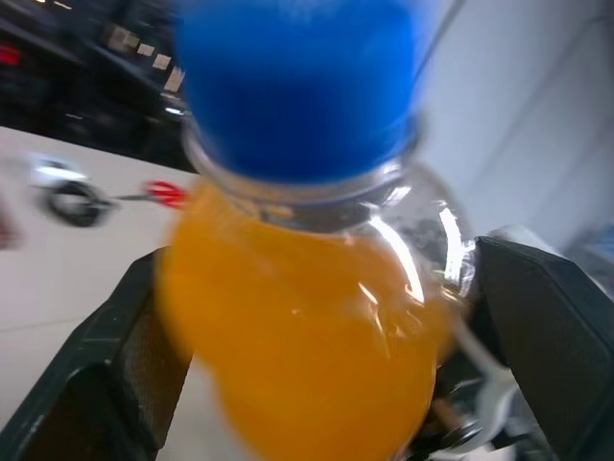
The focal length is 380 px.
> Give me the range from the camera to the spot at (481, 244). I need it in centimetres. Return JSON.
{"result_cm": 8.5}
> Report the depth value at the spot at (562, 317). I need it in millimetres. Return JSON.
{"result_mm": 64}
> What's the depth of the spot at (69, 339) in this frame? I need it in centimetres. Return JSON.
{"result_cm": 5.9}
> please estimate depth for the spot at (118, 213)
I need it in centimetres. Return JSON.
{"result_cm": 47.5}
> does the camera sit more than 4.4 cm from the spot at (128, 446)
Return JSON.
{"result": true}
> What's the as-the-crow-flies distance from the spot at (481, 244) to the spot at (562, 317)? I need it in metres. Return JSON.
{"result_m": 0.025}
